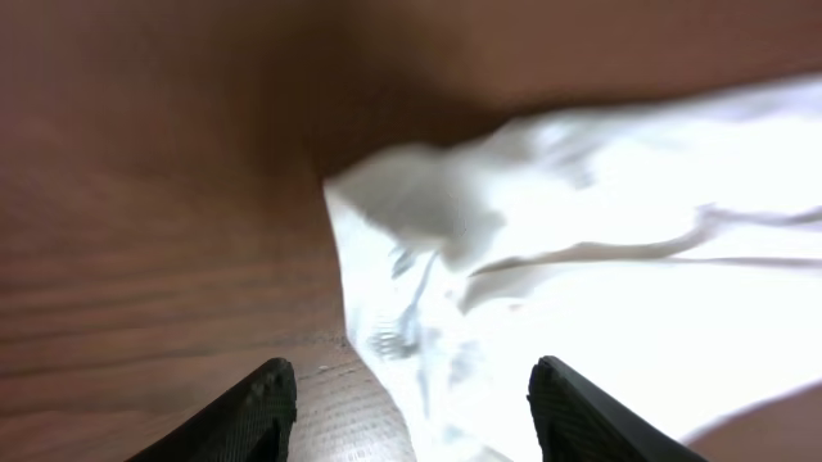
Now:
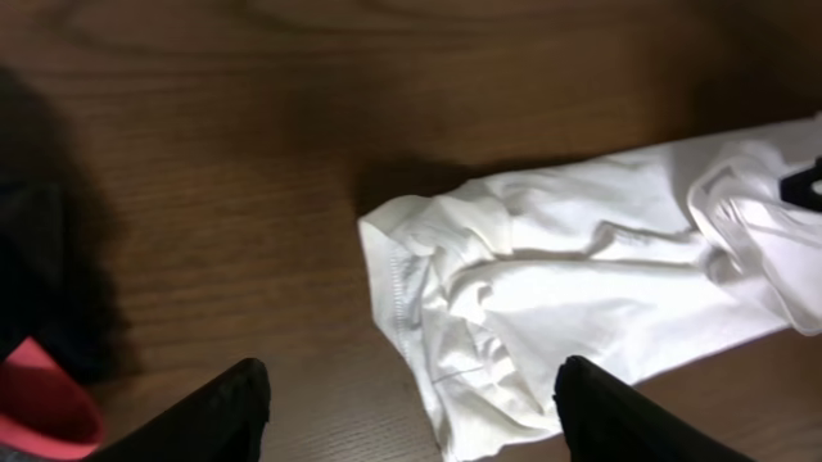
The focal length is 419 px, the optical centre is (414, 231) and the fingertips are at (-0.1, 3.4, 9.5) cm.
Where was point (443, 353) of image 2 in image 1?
[449, 392]
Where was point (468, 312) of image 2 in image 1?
[488, 333]
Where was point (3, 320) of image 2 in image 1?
out of view
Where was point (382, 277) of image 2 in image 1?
[360, 277]
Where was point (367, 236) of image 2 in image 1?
[337, 212]
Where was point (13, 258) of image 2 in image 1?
out of view
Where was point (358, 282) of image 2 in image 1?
[327, 283]
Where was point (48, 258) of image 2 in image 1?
out of view
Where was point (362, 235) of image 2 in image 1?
[330, 208]
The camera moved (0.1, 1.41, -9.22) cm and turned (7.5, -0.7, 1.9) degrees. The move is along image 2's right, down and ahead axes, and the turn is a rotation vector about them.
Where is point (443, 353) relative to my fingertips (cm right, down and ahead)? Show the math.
In image 1: (449, 392)
Lens distortion: small
With the camera's turn undone = (449, 392) rotated by (-7.5, 0.7, -1.9) degrees = (463, 457)
Shift in y = 457 - 353 = 104 px
Pixels from centre = 457 - 231 = 226 px
Depth = (focal length × move down - pixels from centre × move ahead) / shift = (419 × 1.41 - 226 × (-9.22)) / 104 = (590.79 - (-2083.72)) / 104 = 2674.51 / 104 = 25.7 cm
Right of the camera = (x - centre x) × depth / focal length = (443 - 414) × 25.7 / 419 = 1.8 cm
Down from the camera = (y - centre y) × depth / focal length = (353 - 231) × 25.7 / 419 = 7.5 cm
From the fingertips = (right, down, depth) - fingertips = (1.8, 7.5, 25.7) - (-0.1, 3.4, 9.5) = (1.9, 4.1, 16.2) cm
Would the fingertips close on that exact spot? no
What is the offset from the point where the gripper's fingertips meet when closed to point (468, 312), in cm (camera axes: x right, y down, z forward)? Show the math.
In image 1: (488, 333)
Lens distortion: small
With the camera's turn undone = (488, 333) rotated by (-7.5, 0.7, -1.9) degrees = (501, 391)
Shift in y = 391 - 312 = 79 px
Pixels from centre = 391 - 231 = 160 px
Depth = (focal length × move down - pixels from centre × move ahead) / shift = (419 × 1.41 - 160 × (-9.22)) / 79 = (590.79 - (-1475.2)) / 79 = 2065.99 / 79 = 26.2 cm
Right of the camera = (x - centre x) × depth / focal length = (468 - 414) × 26.2 / 419 = 3.4 cm
Down from the camera = (y - centre y) × depth / focal length = (312 - 231) × 26.2 / 419 = 5.1 cm
From the fingertips = (right, down, depth) - fingertips = (3.4, 5.1, 26.2) - (-0.1, 3.4, 9.5) = (3.5, 1.7, 16.7) cm
Would the fingertips close on that exact spot? no
